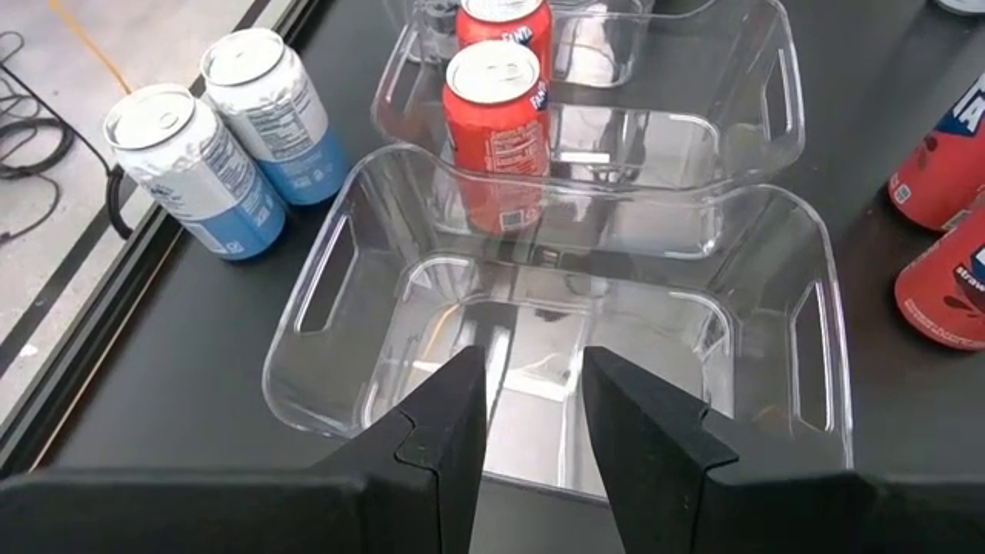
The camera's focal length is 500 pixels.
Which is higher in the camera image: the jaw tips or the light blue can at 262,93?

The light blue can at 262,93

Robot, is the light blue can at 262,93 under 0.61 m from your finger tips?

Yes

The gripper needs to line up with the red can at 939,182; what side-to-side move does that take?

Right by 282 mm

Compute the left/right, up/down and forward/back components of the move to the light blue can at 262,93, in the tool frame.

Left by 160 mm / up by 61 mm / forward by 240 mm

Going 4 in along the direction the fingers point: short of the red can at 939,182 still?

Yes

